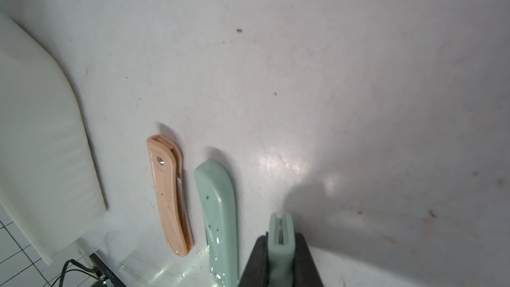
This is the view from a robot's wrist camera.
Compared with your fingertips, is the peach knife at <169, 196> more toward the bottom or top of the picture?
top
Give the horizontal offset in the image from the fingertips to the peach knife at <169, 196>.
left 72 mm
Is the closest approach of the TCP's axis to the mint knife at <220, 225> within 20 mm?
no
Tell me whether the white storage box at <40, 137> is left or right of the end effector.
left
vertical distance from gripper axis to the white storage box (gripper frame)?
up 10 mm
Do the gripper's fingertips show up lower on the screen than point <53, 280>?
no
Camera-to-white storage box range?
162 mm
